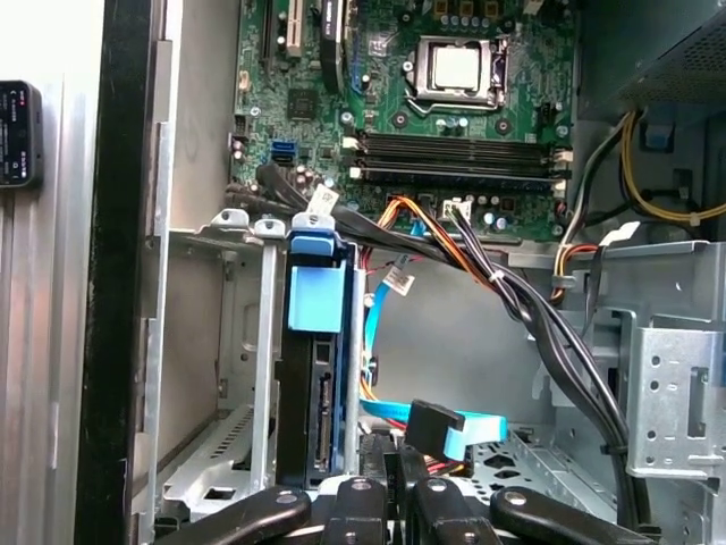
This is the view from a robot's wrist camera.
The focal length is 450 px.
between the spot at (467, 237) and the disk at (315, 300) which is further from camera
the spot at (467, 237)
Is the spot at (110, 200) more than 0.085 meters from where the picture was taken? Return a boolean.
true
